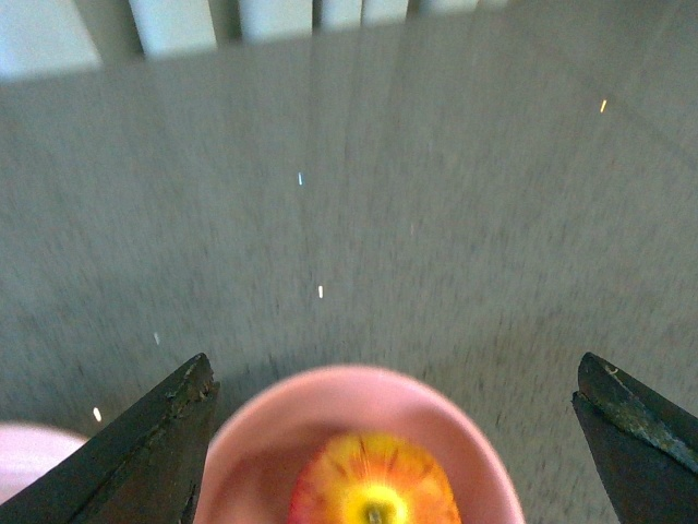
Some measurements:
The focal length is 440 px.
Work out which of point (594,124) and point (385,436) is closer to the camera. Tell me briefly.
Answer: Point (385,436).
Point (495,178) and point (319,79): distance in cm? Tell me briefly.
Answer: I get 19.8 cm.
what is distance of point (618,417) to the camera
Give it in cm. Tell me briefly.
Answer: The depth is 8.4 cm.
Which is nearer in depth, point (316,39) or point (495,178)? Tell me briefly.
Answer: The nearer one is point (495,178).
Give me the direct distance from point (385,436) to point (594,124). Give it in cm. Tell me briefly.
Answer: My estimate is 40.5 cm.
Give me the range from the camera to point (471,48). Give it in cm. Tell me briefly.
Answer: Maybe 49.7 cm.
From the camera, how far is point (319,79) in cm? Tell me briefly.
Answer: About 42.5 cm from the camera.
How far is it from point (316,39) over to point (471,48) in cm? Tell me briefly.
Answer: Somewhere around 17.8 cm.
